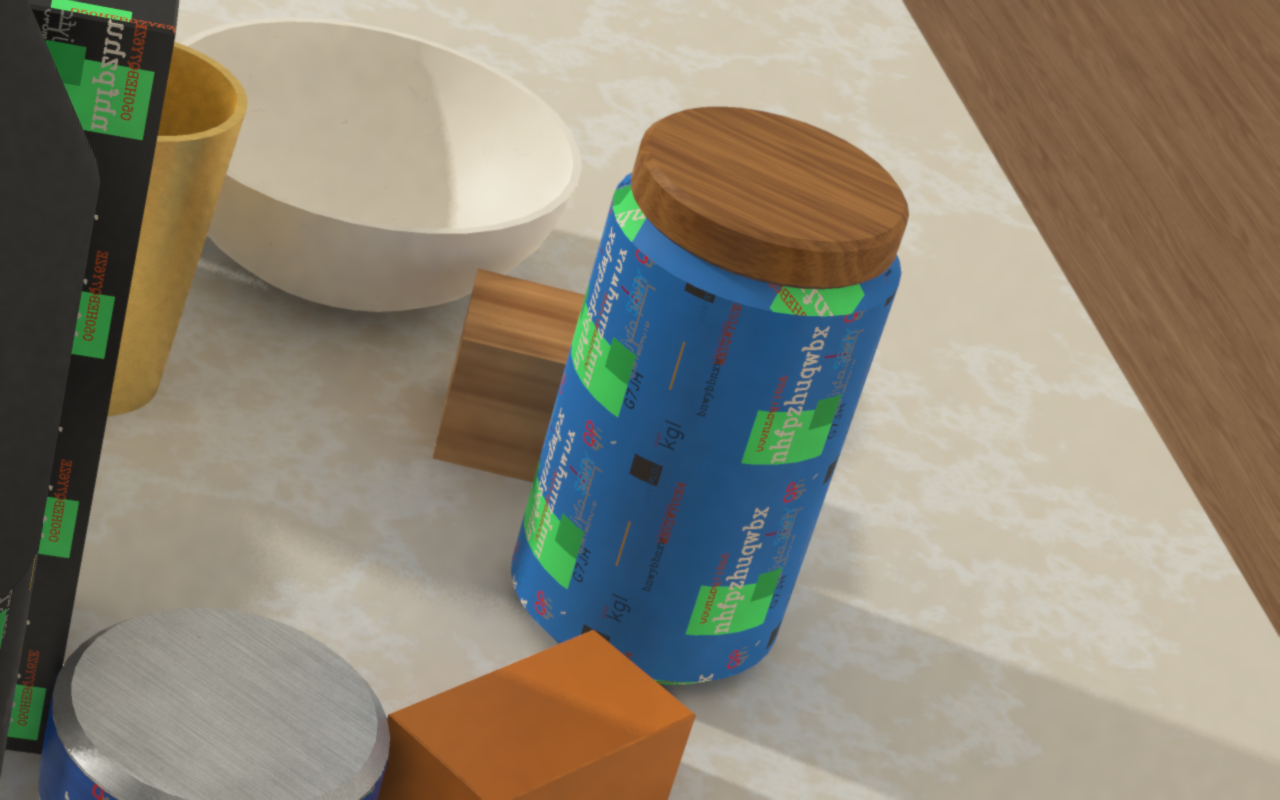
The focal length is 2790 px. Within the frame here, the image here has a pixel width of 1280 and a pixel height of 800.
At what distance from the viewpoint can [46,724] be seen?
0.71 m

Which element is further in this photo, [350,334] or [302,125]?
[302,125]

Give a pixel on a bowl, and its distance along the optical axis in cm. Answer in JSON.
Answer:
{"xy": [381, 164], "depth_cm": 100.1}

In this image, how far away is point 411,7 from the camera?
45.28 inches

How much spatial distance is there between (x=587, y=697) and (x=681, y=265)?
4.63 inches

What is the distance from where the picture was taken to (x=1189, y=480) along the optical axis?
7.317 ft

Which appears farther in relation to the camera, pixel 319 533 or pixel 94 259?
pixel 319 533

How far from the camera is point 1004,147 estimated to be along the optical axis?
2.68m

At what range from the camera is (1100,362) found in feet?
3.42

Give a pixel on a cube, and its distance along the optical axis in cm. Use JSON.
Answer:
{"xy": [507, 375], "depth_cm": 85.9}

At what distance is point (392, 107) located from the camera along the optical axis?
39.52 inches

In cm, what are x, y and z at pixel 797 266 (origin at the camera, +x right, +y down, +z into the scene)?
(4.1, -3.5, 73.2)

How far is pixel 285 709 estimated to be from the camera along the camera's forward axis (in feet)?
2.30

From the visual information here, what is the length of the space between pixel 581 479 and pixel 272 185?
25.2 cm

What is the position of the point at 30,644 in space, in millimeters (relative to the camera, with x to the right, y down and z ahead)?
(-152, 61, 698)

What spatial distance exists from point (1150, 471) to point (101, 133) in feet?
1.56

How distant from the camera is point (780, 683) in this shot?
32.41 inches

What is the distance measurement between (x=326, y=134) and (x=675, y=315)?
293 millimetres

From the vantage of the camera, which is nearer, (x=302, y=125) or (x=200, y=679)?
(x=200, y=679)
